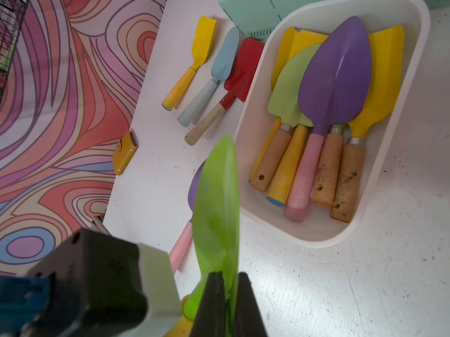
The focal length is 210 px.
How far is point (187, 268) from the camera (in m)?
0.38
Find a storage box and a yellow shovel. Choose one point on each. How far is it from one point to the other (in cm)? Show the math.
Storage box: pixel (384, 8), depth: about 20.7 cm
Yellow shovel: pixel (206, 26), depth: about 43.2 cm
Difference across the image: about 24.3 cm
Depth difference = 43.2 - 20.7 = 22.5 cm
Total distance = sqrt(difference across the image^2 + depth difference^2) = sqrt(24.3^2 + 22.5^2) = 33.1 cm
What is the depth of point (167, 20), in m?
0.60
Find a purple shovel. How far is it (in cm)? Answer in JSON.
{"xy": [337, 76], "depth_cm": 22.7}
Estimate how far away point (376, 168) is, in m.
0.18
